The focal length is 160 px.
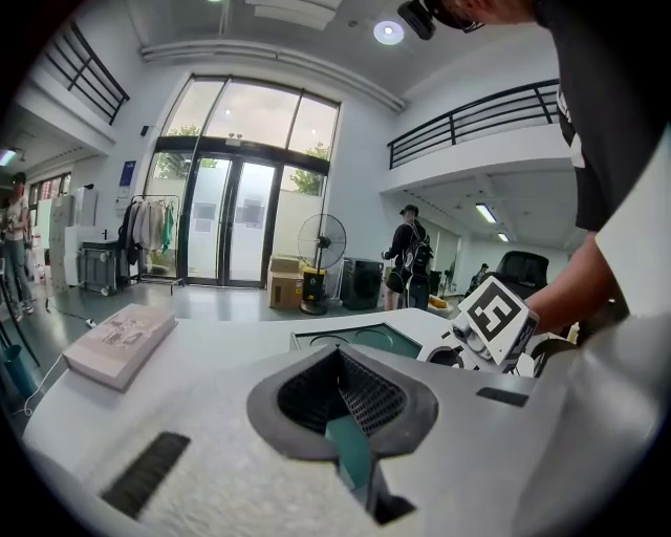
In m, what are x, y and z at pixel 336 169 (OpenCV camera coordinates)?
(0.007, -1.969, 2.935)

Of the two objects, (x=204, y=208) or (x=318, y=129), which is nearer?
(x=204, y=208)

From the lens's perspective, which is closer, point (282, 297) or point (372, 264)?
point (282, 297)

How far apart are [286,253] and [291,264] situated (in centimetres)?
53.9

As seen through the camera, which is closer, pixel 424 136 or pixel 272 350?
pixel 272 350

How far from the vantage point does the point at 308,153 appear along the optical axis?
286.6cm

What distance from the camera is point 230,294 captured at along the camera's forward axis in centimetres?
243.5

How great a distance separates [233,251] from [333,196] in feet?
7.250

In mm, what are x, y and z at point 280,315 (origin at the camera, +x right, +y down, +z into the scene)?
(-793, 709, 2154)

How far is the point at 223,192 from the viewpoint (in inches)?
93.51

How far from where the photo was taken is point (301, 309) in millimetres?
2450

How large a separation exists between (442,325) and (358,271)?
2051mm

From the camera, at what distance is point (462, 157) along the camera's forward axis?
5.512 ft

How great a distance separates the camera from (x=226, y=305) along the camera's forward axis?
2.044 metres

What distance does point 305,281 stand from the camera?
2720 millimetres

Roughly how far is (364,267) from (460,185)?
2563mm

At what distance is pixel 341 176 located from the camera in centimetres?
300.1
